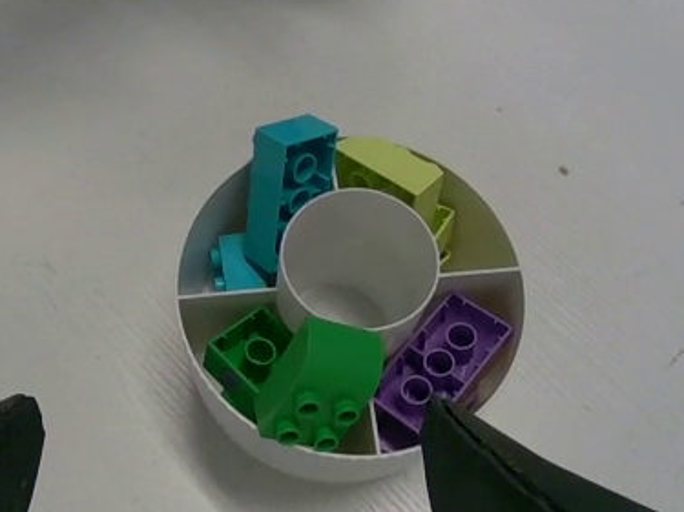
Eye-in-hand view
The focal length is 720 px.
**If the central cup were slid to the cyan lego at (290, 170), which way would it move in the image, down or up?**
up

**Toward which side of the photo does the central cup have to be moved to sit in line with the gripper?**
left

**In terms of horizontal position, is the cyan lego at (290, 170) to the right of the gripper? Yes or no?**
yes

